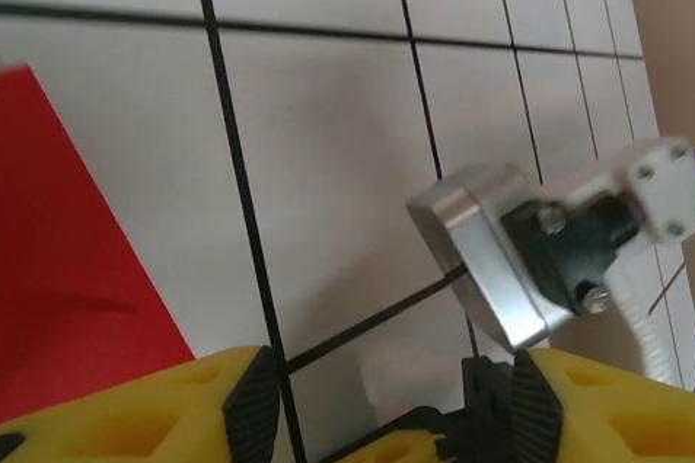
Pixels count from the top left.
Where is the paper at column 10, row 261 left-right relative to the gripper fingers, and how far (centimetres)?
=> left 7.6
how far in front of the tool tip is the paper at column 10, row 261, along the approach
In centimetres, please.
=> 2.4
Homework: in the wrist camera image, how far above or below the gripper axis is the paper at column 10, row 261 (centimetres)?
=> up 0.4
